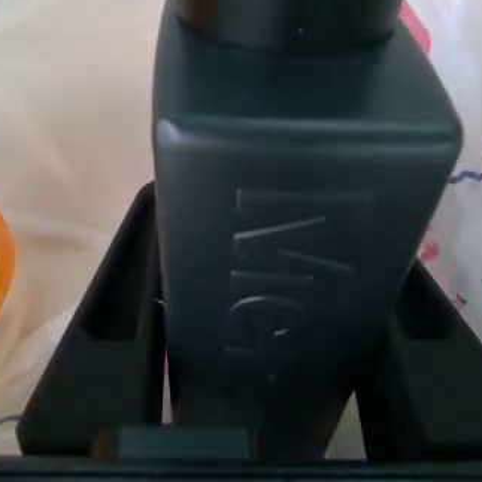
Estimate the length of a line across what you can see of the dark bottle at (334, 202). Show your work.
Actual span ~ 3.5 cm
Edge pixels: (158, 202), (436, 202)
Span in the image = 436 - 158 = 278 px
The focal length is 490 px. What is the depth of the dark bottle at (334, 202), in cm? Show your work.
Distance = focal length * actual span / span in the image = 490 * 3.5 / 278 = 6.2 cm
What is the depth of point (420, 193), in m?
0.060
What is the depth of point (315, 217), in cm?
6.3
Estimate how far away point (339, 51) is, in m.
0.065
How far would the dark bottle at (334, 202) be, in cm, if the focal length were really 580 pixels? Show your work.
Distance = focal length * actual span / span in the image = 580 * 3.5 / 278 = 7.3 cm
